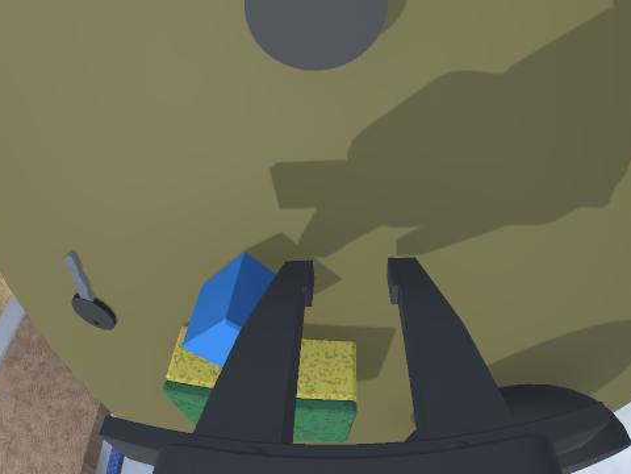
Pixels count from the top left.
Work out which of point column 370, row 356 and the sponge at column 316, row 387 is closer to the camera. the sponge at column 316, row 387
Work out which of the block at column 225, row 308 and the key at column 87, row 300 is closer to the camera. the block
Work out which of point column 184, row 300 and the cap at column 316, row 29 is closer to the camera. the cap at column 316, row 29
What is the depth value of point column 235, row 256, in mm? 119 millimeters
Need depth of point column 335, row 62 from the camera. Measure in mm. 62 millimeters
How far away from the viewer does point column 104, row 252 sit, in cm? 12.4 centimeters
